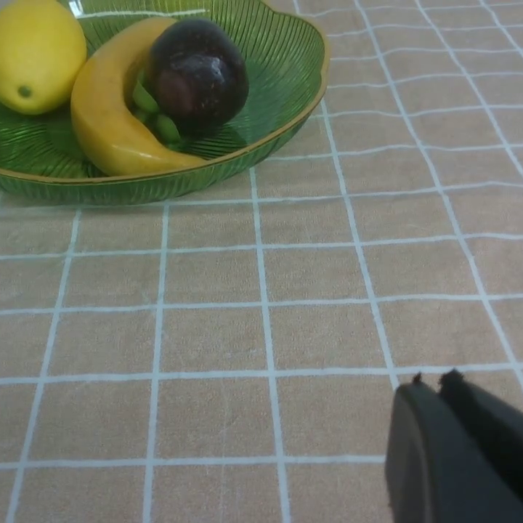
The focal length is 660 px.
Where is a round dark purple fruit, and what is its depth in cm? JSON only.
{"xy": [200, 73], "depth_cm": 35.0}
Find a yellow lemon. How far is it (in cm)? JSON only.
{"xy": [33, 54], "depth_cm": 38.4}
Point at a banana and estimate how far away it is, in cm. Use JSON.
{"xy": [105, 117], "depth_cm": 35.5}
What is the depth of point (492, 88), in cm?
40.7
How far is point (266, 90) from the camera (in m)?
0.414
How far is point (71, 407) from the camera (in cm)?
26.4
